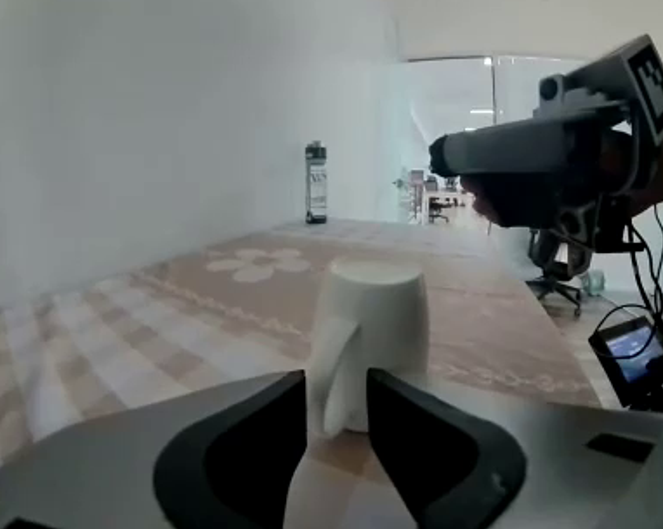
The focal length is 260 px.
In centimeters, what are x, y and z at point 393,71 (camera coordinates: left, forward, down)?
(-43.6, 153.1, -135.8)

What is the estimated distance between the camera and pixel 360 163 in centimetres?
126.6

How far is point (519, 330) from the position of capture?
236 mm

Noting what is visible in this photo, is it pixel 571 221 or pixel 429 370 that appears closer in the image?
pixel 571 221

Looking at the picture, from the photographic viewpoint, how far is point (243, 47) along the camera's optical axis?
1.671ft

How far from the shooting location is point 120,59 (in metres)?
0.290

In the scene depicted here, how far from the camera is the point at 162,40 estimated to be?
0.339 m

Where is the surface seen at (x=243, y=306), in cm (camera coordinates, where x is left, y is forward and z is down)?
(10.3, 30.2, 5.0)

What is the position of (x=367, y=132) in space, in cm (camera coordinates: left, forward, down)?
(-19.1, 128.7, -70.8)

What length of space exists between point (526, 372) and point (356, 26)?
151.6cm

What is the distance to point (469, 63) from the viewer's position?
5.664ft

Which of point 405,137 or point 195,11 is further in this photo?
point 405,137

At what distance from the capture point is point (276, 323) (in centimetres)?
26.8

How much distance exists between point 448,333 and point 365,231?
0.475 meters

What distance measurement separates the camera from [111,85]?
0.971 feet

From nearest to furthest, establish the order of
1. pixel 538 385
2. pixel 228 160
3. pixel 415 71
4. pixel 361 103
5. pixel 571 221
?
1. pixel 571 221
2. pixel 538 385
3. pixel 228 160
4. pixel 361 103
5. pixel 415 71

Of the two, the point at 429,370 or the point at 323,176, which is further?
the point at 323,176

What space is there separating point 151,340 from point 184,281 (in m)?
0.152

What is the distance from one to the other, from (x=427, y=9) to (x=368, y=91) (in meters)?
1.239

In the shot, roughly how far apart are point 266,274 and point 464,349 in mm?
288

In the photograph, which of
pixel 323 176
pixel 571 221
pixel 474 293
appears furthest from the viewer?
pixel 323 176

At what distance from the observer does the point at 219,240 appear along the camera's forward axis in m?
0.585

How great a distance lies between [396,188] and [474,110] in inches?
46.47
